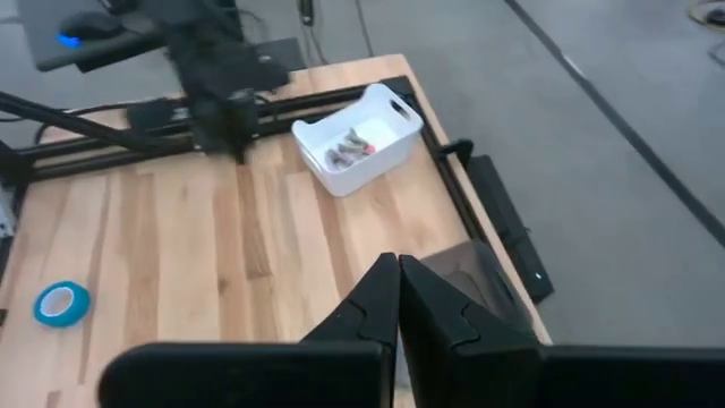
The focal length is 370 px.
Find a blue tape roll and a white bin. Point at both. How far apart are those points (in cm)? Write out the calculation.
Blue tape roll: pixel (61, 306), depth ≈ 51.8 cm
White bin: pixel (381, 118), depth ≈ 71.5 cm
Gap across the image ≈ 55.9 cm
Depth gap = 71.5 − 51.8 = 19.7 cm
Total distance = √(gap across the image² + depth gap²) = √(55.9² + 19.7²) = 59.3 cm
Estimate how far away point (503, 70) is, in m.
2.16
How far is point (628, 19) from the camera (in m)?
2.45
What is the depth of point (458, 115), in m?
1.97
